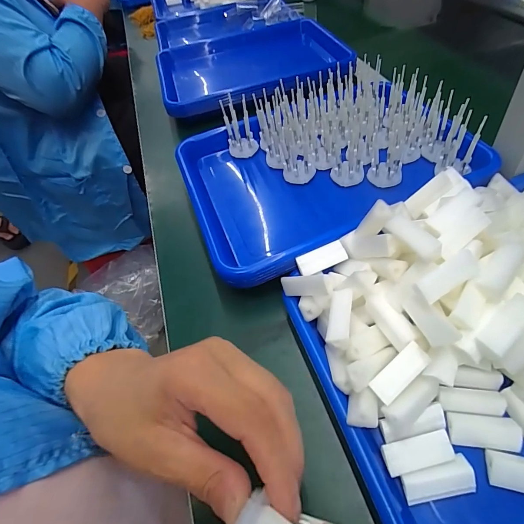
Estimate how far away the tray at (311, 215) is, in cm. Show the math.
Opposite edges: (204, 248), (495, 150)
Real span ≈ 37.1 cm
Apparent span = √((495 − 204)² + (248 − 150)²) = 307 px
Focal length ≈ 340 px
Depth = focal length × real span / apparent span = 340 × 37.1 / 307 = 41.1 cm
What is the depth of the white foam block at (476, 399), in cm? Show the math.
Opposite edges: (437, 398), (507, 405)
Real span ≈ 5.1 cm
Apparent span = √((507 − 437)² + (405 − 398)²) = 70 px
Depth = focal length × real span / apparent span = 340 × 5.1 / 70 = 24.8 cm
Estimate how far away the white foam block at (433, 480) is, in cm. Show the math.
Opposite edges: (402, 486), (474, 471)
Real span ≈ 4.8 cm
Apparent span = √((474 − 402)² + (486 − 471)²) = 74 px
Depth = focal length × real span / apparent span = 340 × 4.8 / 74 = 22.1 cm
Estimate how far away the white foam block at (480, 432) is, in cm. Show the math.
Opposite edges: (447, 427), (523, 437)
Real span ≈ 5.4 cm
Apparent span = √((523 − 447)² + (437 − 427)²) = 77 px
Depth = focal length × real span / apparent span = 340 × 5.4 / 77 = 23.8 cm
